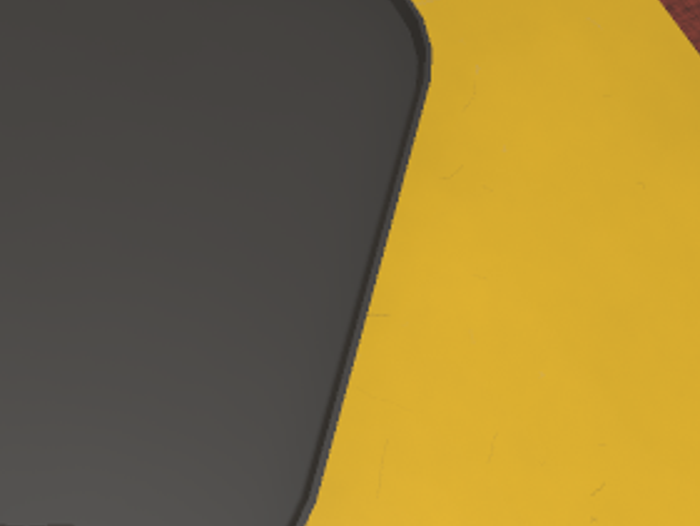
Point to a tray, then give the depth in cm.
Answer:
(53, 210), 39.2 cm

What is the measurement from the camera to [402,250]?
17.36 inches

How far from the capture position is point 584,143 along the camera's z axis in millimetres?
492

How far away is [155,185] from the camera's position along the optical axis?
0.41 m

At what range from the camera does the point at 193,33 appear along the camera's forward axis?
0.44 m

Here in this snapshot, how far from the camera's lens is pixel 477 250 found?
1.485 feet
